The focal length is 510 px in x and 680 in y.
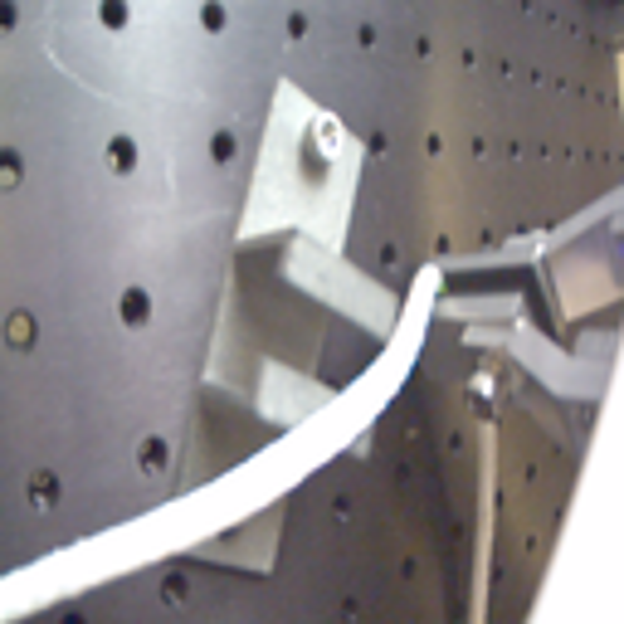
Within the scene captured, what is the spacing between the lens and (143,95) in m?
0.106

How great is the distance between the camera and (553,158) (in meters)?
0.210

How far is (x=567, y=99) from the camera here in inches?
8.67

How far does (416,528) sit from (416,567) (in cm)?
1.1

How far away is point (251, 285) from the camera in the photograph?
0.387 ft

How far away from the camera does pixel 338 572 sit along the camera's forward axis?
0.141 m

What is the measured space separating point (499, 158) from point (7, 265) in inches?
6.53

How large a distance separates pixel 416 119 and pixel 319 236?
0.050 m

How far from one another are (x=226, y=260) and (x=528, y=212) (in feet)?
0.442

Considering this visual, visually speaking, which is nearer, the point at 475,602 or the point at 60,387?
the point at 60,387

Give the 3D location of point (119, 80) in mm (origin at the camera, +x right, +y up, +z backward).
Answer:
(-43, 39, -102)

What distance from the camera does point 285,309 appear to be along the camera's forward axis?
12.1cm

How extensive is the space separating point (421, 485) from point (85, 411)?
0.106 metres

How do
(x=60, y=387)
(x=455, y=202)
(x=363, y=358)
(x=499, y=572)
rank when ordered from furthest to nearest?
1. (x=499, y=572)
2. (x=455, y=202)
3. (x=363, y=358)
4. (x=60, y=387)

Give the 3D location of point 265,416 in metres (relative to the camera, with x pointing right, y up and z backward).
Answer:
(-0.009, -0.014, -0.095)

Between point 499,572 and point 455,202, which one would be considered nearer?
point 455,202

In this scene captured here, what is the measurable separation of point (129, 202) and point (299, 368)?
0.050 m

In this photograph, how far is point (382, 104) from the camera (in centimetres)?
14.8

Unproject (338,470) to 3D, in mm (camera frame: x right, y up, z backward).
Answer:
(6, -32, -140)

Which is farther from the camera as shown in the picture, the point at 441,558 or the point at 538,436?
the point at 538,436

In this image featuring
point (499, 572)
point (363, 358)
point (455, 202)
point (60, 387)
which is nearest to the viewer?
point (60, 387)

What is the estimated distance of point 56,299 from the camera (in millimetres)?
96

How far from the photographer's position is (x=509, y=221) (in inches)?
7.38
